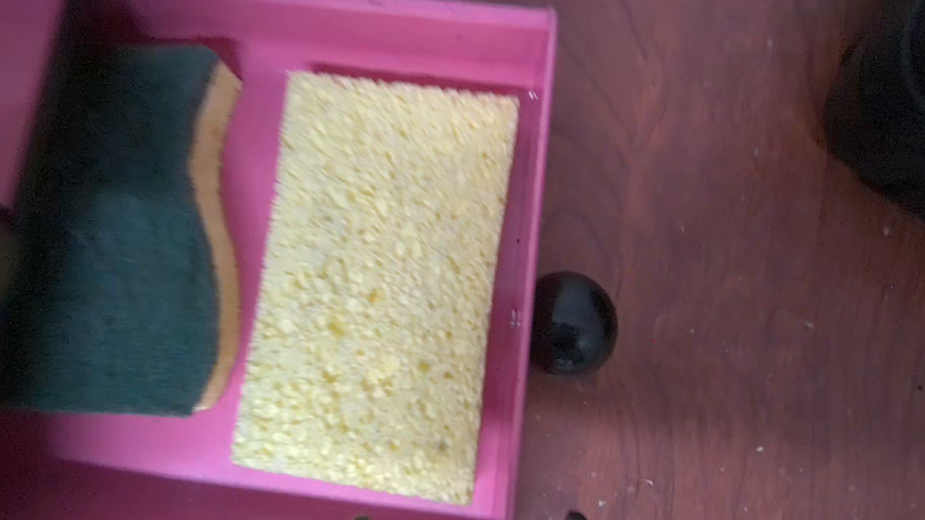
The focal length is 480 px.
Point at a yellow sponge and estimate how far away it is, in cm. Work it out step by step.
Position in the image: (358, 410)
Endpoints: (263, 272), (491, 300)
Size in pixels = √((491 − 263)² + (300 − 272)²) = 230 px
Physical size ≈ 7.5 cm
Distance from the camera = focal length × physical size ÷ size in pixels = 480 × 7.5 ÷ 230 = 15.7 cm
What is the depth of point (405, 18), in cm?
14.8
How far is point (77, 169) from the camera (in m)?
0.150
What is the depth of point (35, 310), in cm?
14.8
